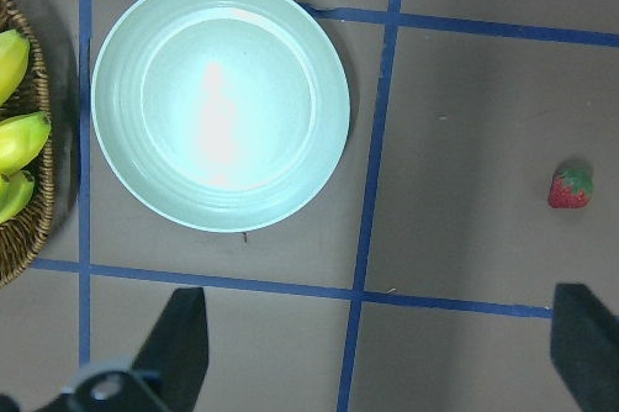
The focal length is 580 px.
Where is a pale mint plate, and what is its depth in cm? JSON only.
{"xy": [221, 93], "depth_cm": 45.3}
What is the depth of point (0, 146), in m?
0.404
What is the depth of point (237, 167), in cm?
46.5
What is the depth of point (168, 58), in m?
0.445
